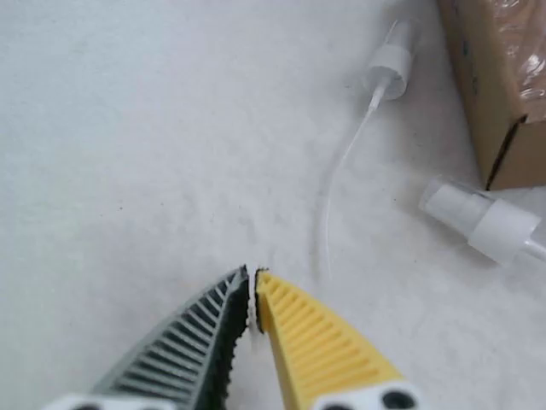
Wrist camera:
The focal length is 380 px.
- Of pixel (222, 119) and pixel (310, 333), which lies nearer to the camera?
= pixel (310, 333)
- Of pixel (164, 264) and pixel (8, 216), which lies nearer to the camera?
= pixel (164, 264)
- Of pixel (55, 380) and pixel (181, 155), which lies nearer to the camera?
= pixel (55, 380)
- Pixel (357, 108) — depth (centimeters)?
= 20.5
- how far away is pixel (222, 119) from pixel (55, 380)
Give it in centimeters.
= 16.2
- How far is pixel (357, 108) from pixel (164, 264) (centimeters)?
= 13.1
